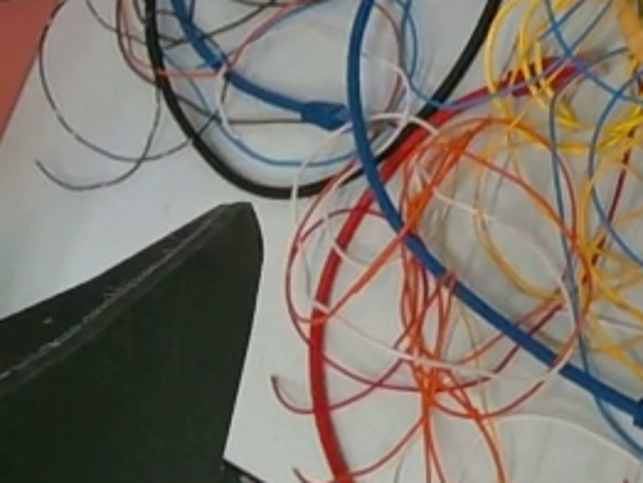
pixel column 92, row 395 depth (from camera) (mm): 98
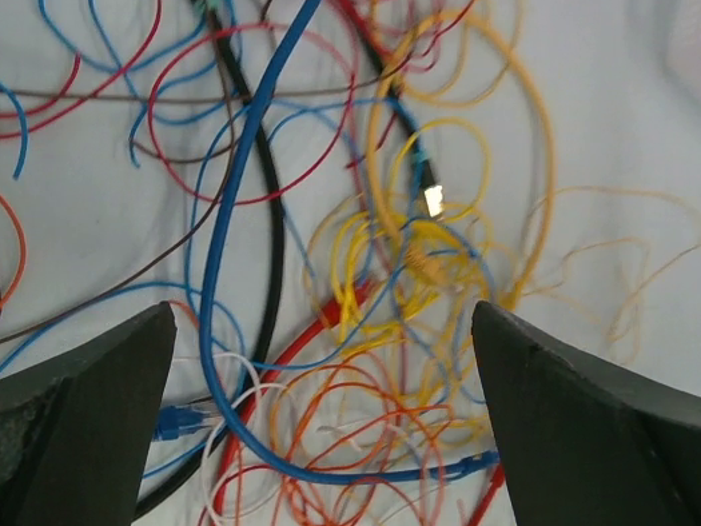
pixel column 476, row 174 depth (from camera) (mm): 342
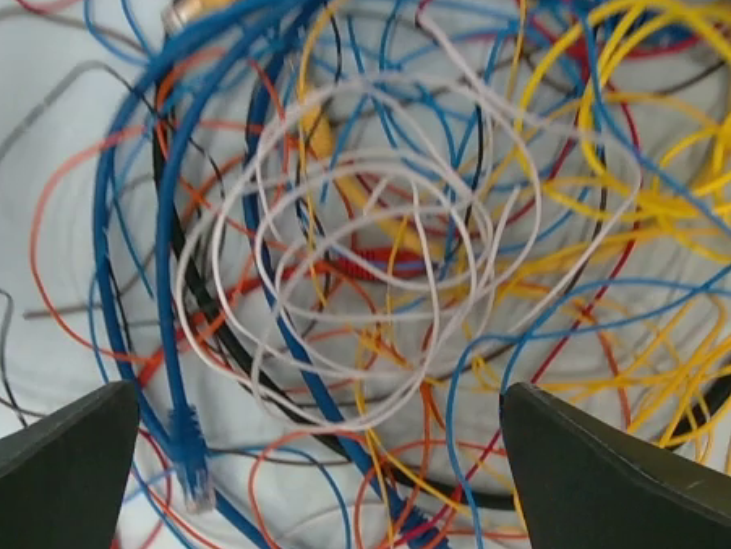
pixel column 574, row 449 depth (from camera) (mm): 108
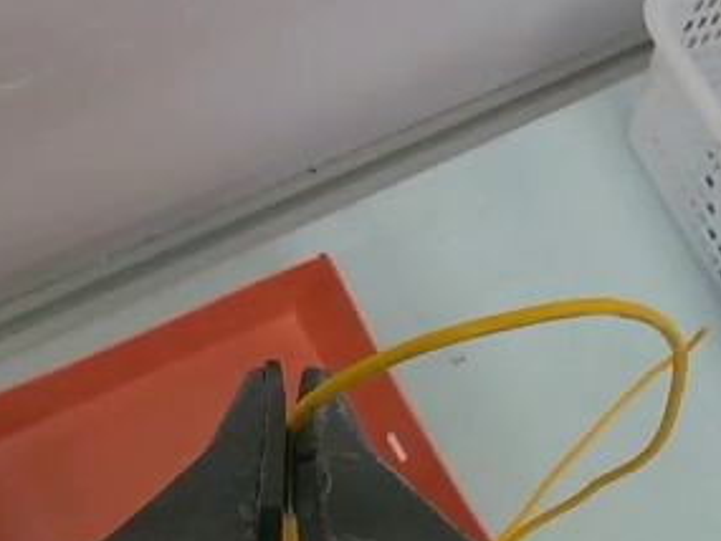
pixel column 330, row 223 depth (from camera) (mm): 533
